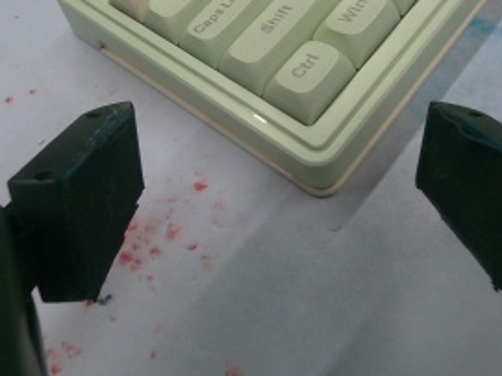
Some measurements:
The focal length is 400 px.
Question: So how far away from us is the keyboard at (289,28) in this picture? (in centimetres)
Answer: ~12.0 cm

Question: Please estimate how far the keyboard at (289,28) lies from the Ctrl key at (304,87). (in centimetres)
Answer: ~2.2 cm

Question: Tell me the width of the Ctrl key at (304,87) in the real world. (in centimetres)
Answer: ~2.2 cm

